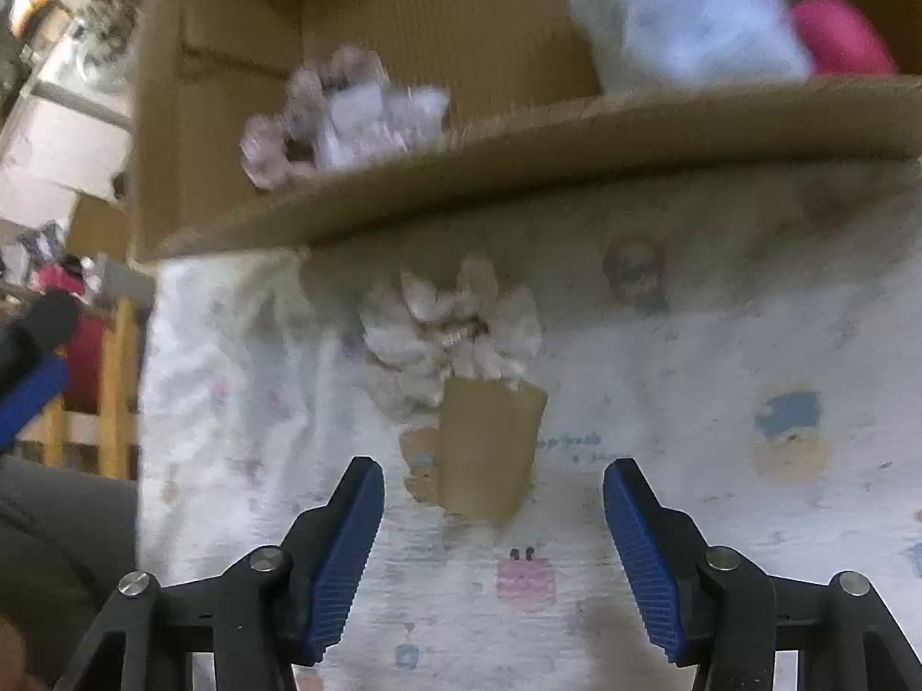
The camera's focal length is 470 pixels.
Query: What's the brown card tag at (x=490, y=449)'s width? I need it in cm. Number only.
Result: 3.3
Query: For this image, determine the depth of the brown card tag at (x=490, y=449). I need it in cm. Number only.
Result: 15.0
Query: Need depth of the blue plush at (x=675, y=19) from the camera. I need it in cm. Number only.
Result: 8.2
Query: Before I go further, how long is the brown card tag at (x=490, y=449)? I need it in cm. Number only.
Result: 4.6
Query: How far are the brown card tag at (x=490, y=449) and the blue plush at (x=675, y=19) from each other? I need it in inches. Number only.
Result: 5.3
